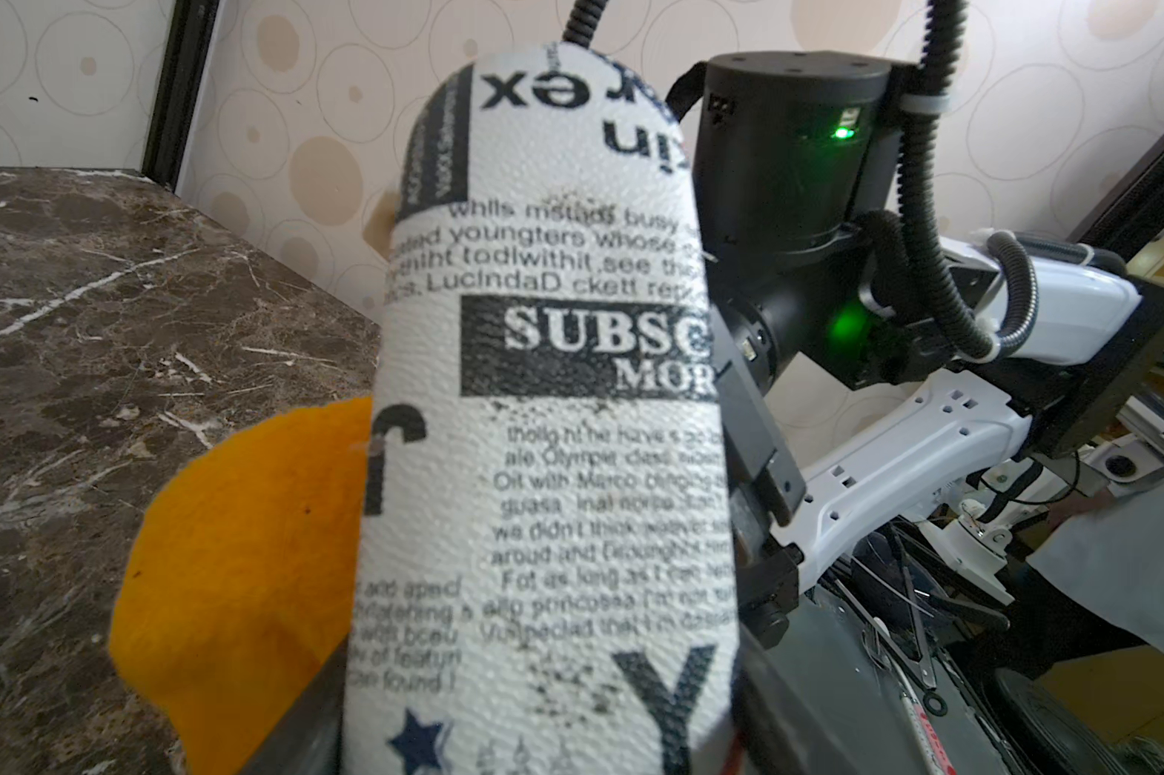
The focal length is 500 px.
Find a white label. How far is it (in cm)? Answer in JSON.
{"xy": [546, 621], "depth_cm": 6.6}
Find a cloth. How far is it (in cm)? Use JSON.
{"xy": [239, 578], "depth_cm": 10.0}
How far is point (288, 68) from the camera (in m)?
0.628
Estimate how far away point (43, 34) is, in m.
0.499
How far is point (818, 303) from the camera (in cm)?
19.9
